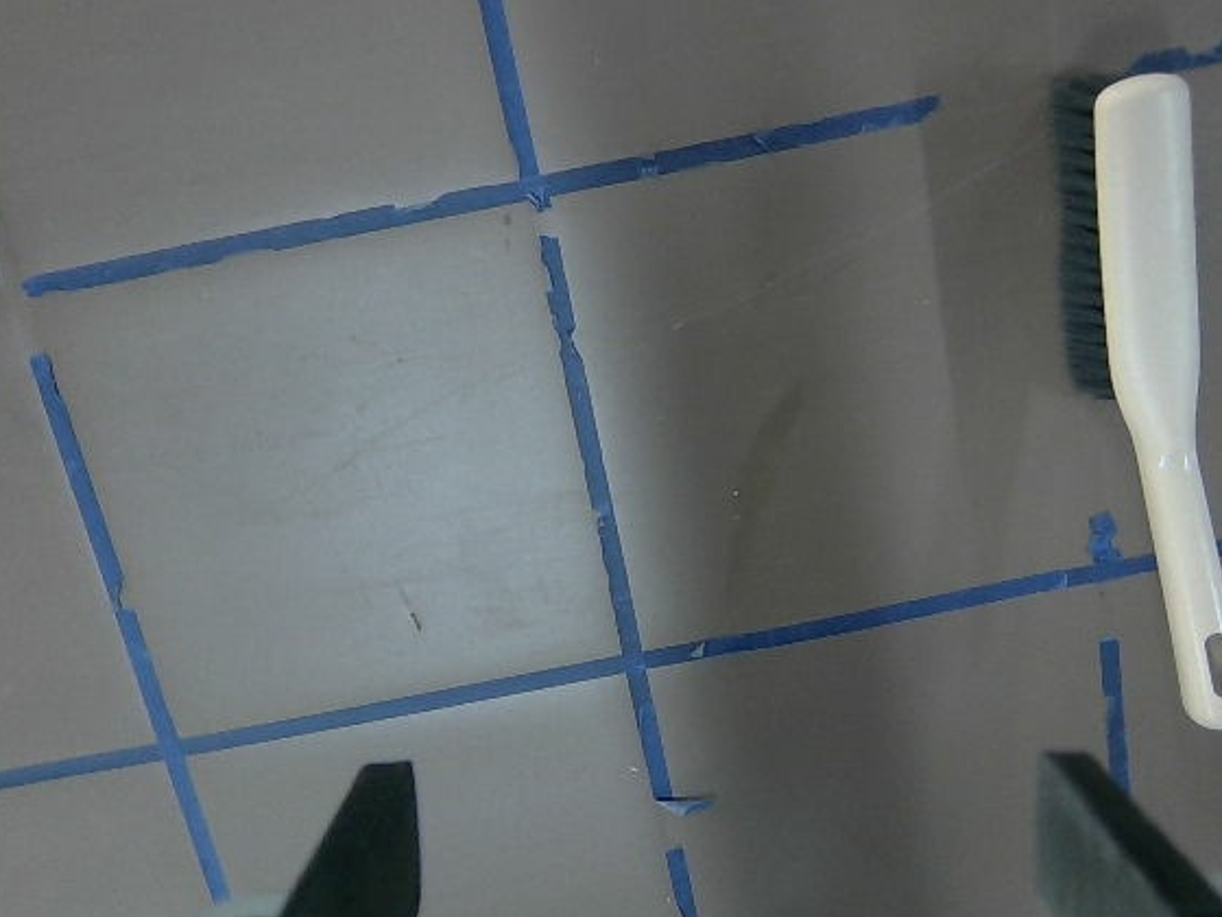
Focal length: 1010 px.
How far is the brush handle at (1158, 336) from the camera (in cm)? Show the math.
Physical span ≈ 28.3 cm
Opposite edges: (1133, 76), (1196, 721)
Span in the image = √((1196 - 1133)² + (721 - 76)²) = 648 px
Distance = focal length × physical span / span in the image = 1010 × 28.3 / 648 = 44.1 cm
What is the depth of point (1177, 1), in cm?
44.3
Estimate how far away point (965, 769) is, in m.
0.54
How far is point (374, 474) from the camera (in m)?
0.49
